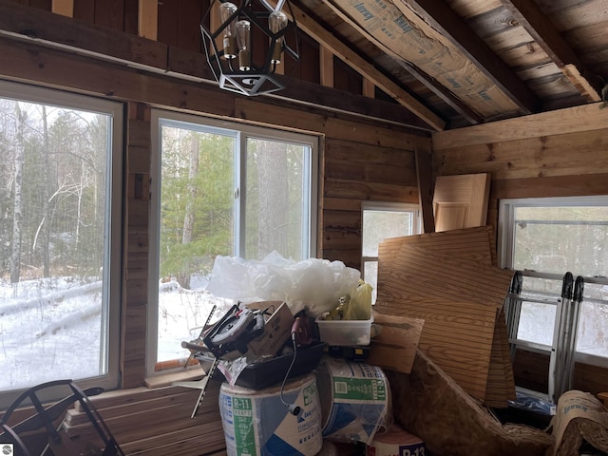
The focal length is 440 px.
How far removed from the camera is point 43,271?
2.17 metres

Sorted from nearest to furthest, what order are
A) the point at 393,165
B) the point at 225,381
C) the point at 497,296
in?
the point at 225,381
the point at 497,296
the point at 393,165

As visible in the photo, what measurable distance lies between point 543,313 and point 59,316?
3.02 m

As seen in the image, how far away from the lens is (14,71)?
6.66 feet

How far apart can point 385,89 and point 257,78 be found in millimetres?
2030

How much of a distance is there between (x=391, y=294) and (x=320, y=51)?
177cm

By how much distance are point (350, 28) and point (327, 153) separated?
83cm

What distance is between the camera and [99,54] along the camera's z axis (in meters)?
2.20

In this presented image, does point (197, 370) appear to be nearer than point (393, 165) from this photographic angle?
Yes

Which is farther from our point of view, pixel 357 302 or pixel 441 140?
pixel 441 140

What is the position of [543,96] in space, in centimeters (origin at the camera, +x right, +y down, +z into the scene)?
(170, -93, 314)

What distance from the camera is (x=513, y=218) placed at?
3.29 metres

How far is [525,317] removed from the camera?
125 inches

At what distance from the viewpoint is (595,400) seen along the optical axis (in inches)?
93.4

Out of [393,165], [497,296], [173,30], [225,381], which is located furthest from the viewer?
[393,165]

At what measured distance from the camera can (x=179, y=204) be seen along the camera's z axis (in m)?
2.56

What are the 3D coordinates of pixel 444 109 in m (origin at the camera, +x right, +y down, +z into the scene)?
(1.15, -0.97, 3.64)

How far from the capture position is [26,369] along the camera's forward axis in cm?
213

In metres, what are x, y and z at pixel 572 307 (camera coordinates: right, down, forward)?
(1.71, 0.51, 2.82)

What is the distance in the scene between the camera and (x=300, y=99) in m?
2.92

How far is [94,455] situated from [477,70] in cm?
296

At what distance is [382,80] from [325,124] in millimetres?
547

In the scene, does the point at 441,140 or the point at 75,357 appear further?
the point at 441,140
